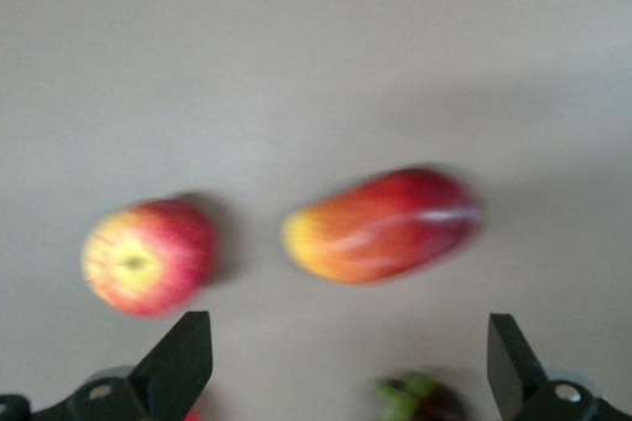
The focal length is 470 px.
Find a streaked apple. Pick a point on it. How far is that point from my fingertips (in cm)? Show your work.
Where the fingertips would meet: at (349, 338), depth ≈ 16.4 cm
Streaked apple: at (149, 255), depth ≈ 27.8 cm
Forward = object depth − fingertip depth = 27.8 − 16.4 = 11.4 cm
Right of the fingertips ≈ -12.6 cm
Down from the fingertips ≈ -0.6 cm
Total distance = √(forward² + right² + down²) = √(11.4² + (-12.6)² + (-0.6)²) = 17.0 cm
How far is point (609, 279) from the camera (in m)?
0.34
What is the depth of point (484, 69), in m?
0.33
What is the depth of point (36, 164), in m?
0.34
